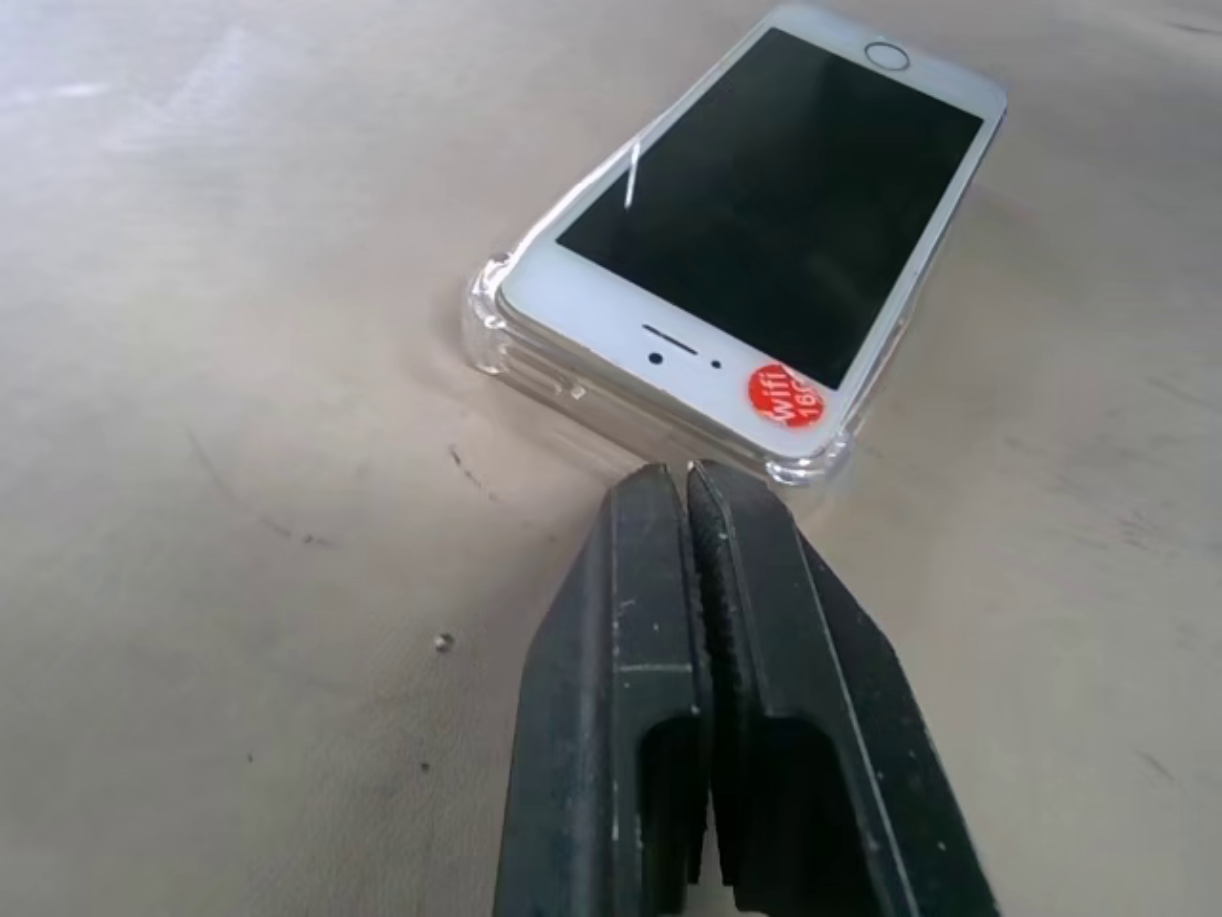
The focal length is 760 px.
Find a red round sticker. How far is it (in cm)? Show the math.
Position in the image: (781, 396)
Edge pixels: (750, 373), (814, 423)
Apparent span = √((814 − 750)² + (423 − 373)²) = 81 px
Real span ≈ 1.1 cm
Depth = focal length × real span ÷ apparent span = 760 × 1.1 ÷ 81 = 10.3 cm
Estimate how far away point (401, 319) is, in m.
0.117
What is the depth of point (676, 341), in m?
0.108
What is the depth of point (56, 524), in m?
0.092
